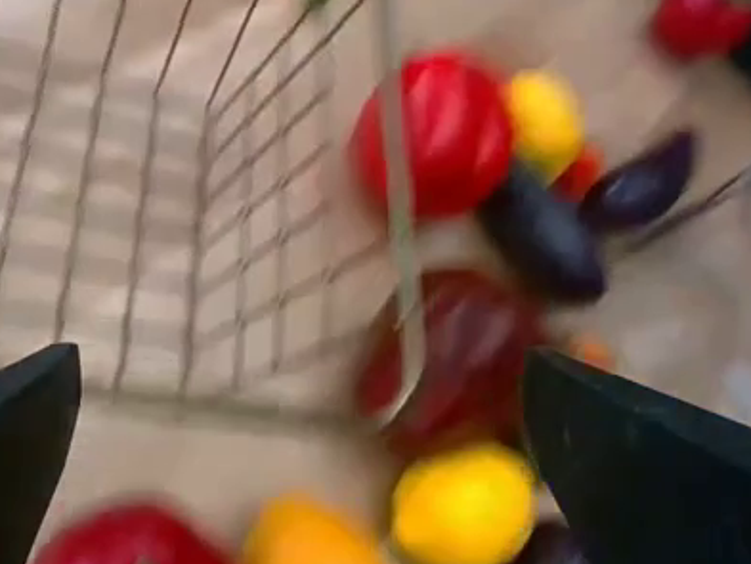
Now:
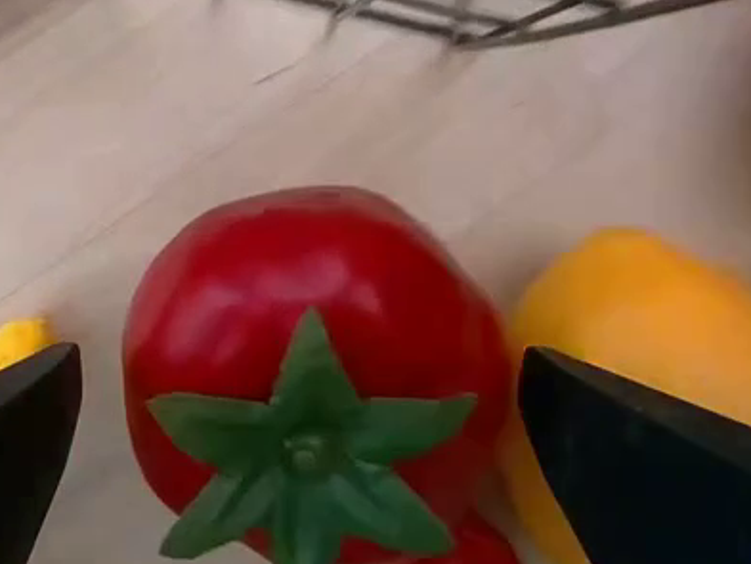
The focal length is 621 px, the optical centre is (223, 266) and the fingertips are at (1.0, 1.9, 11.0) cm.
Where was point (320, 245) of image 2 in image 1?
[141, 530]
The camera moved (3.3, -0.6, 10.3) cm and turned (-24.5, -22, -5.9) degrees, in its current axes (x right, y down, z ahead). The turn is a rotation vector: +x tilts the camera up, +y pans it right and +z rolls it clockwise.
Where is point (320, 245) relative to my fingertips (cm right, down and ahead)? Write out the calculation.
In image 1: (141, 530)
Lens distortion: too large to triangulate
Estimated depth ≈ 9.0 cm
Right of the camera = (x - centre x) * depth / focal length = (320 - 223) * 9.0 / 621 = 1.4 cm
Down from the camera = (y - centre y) * depth / focal length = (245 - 266) * 9.0 / 621 = -0.3 cm
Offset = (right, down, depth) - fingertips = (1.4, -0.3, 9.0) - (1.0, 1.9, 11.0) = (0.4, -2.2, -2.0) cm
Is that point where the fingertips would close? no
